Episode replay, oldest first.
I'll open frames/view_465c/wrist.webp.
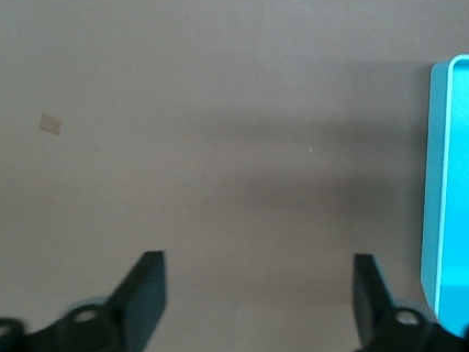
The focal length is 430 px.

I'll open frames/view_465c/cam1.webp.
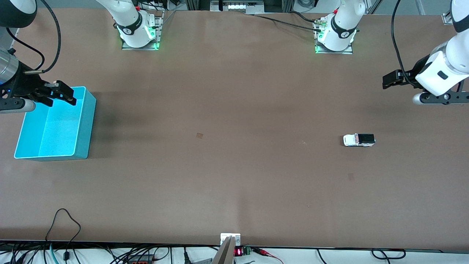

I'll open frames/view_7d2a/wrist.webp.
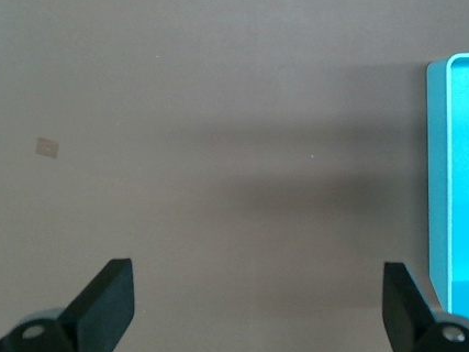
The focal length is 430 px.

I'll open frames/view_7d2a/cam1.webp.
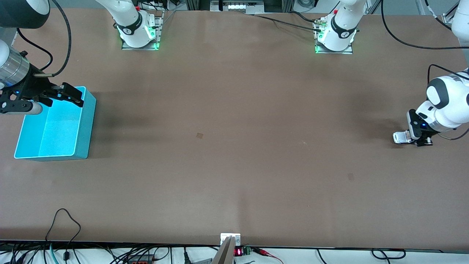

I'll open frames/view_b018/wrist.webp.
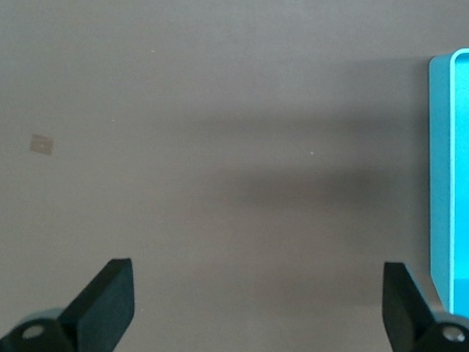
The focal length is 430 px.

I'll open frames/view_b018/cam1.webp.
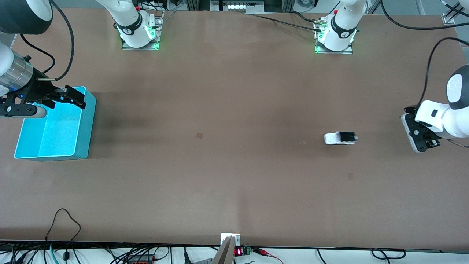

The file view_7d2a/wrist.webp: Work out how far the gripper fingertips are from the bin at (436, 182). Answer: 40.2 cm
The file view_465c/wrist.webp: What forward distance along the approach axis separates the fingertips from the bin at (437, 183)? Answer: 31.6 cm
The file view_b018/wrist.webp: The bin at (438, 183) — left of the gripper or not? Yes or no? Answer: No
